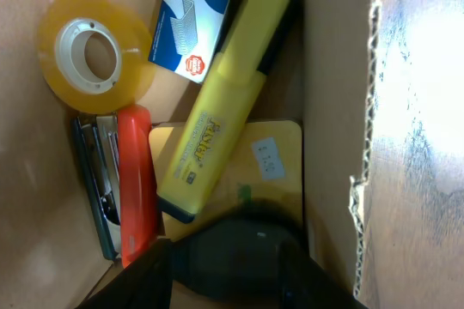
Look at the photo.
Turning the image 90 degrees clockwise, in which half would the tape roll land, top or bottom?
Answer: top
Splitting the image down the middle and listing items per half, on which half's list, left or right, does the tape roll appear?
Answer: left
